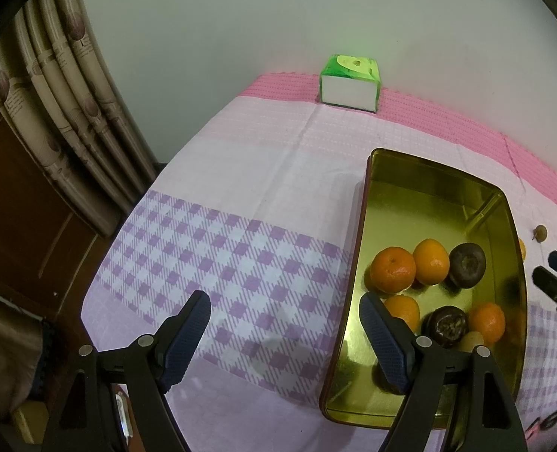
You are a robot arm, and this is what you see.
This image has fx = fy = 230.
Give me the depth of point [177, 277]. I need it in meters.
0.206 m.
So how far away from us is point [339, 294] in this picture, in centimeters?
18.3 cm.
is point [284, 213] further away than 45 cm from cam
No.
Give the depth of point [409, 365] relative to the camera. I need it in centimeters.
5.9 cm.
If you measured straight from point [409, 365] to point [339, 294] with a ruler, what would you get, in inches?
4.9 in.
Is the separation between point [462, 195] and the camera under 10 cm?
No.
